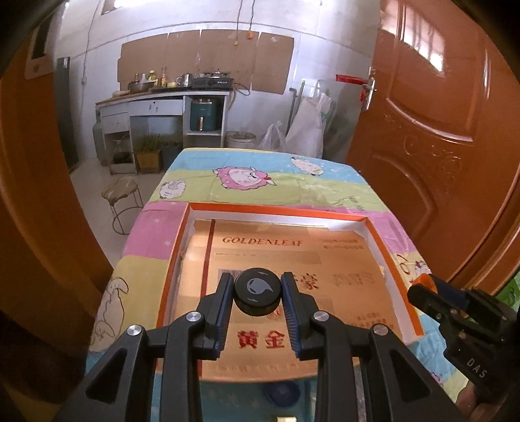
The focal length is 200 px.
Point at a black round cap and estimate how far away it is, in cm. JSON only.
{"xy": [257, 286], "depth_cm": 11.3}
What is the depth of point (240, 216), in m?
0.301
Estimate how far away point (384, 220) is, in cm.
38.3
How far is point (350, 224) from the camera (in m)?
0.322
